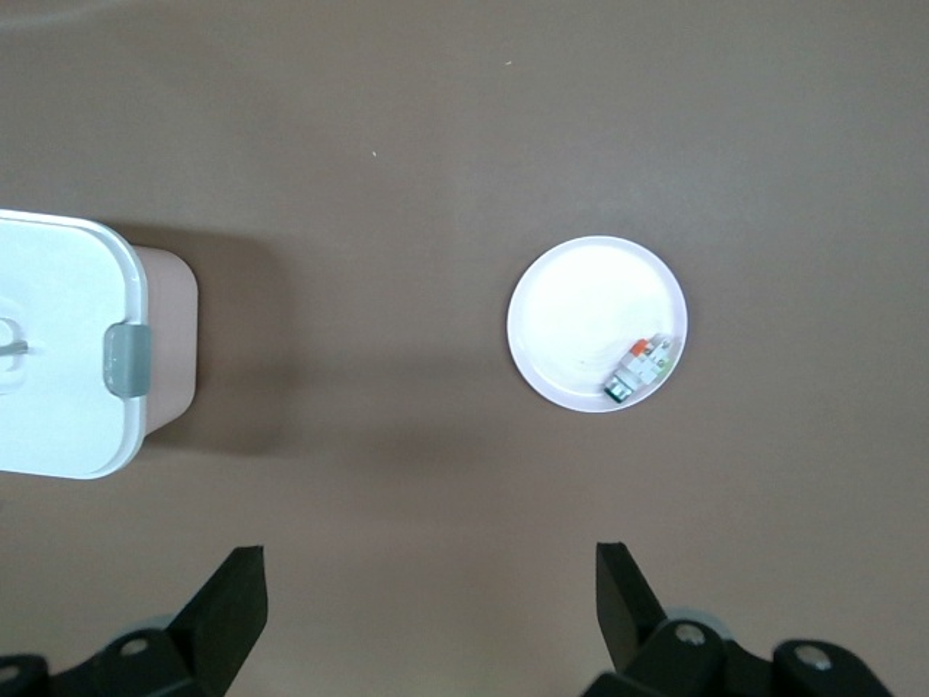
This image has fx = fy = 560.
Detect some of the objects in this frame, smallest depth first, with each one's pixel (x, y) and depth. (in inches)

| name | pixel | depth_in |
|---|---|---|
| white plastic container | [97, 331] | 19.4 |
| white plate | [579, 307] | 23.6 |

